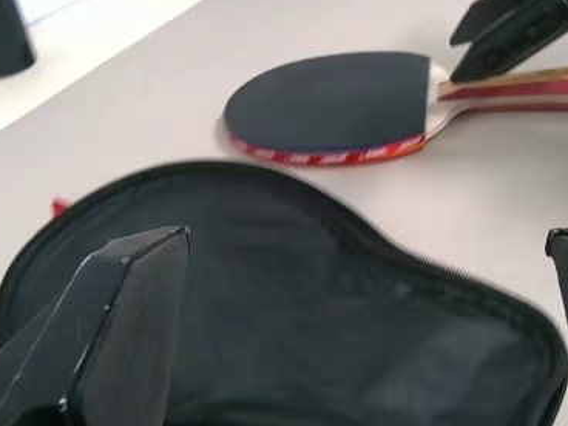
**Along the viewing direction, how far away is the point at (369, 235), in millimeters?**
approx. 315 millimeters

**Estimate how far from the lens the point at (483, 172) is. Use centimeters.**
approx. 35.7 centimeters

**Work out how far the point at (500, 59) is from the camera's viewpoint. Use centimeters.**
approx. 36.8 centimeters

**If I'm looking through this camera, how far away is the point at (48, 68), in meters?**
approx. 0.615 meters

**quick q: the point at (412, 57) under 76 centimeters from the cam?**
yes

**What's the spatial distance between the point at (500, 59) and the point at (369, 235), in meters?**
approx. 0.149 meters

